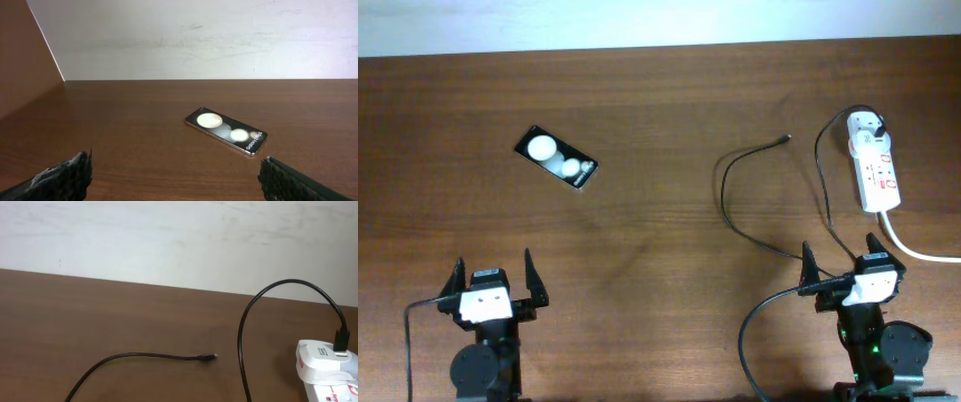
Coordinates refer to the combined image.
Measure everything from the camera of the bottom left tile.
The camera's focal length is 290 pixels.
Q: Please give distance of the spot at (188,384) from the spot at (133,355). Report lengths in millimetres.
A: 94 mm
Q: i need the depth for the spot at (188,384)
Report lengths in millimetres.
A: 356 mm
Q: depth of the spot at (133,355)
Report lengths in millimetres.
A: 407 mm
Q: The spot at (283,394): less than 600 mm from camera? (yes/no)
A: yes
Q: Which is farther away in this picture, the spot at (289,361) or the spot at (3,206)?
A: the spot at (3,206)
